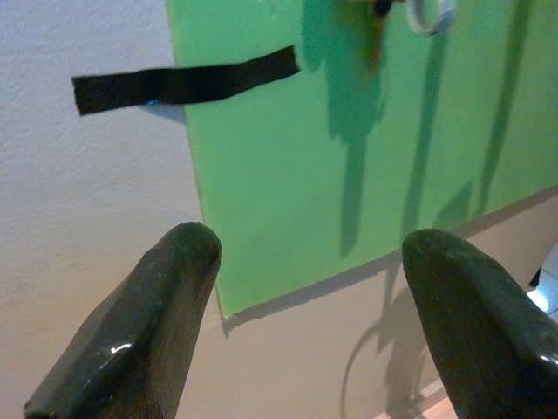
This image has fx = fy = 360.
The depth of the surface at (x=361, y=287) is 34.5 cm.
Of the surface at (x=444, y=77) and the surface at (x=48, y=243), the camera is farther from the surface at (x=444, y=77).
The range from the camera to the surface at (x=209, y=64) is 17.2 cm.
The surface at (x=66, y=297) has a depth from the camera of 20.9 cm.
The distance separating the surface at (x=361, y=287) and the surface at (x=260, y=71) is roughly 23.6 cm.
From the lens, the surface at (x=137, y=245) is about 21.1 cm away.
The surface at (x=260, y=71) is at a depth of 18.4 cm.
